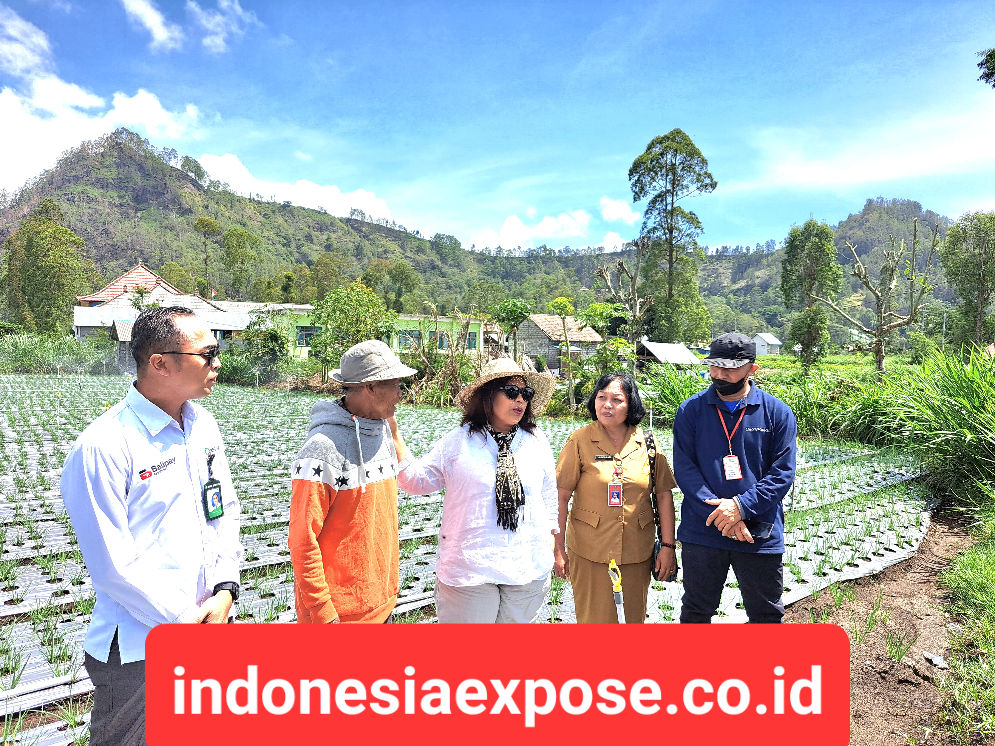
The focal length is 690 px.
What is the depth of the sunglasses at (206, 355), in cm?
180.0
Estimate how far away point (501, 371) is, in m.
2.425
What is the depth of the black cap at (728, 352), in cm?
271.0
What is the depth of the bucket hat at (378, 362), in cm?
232.0
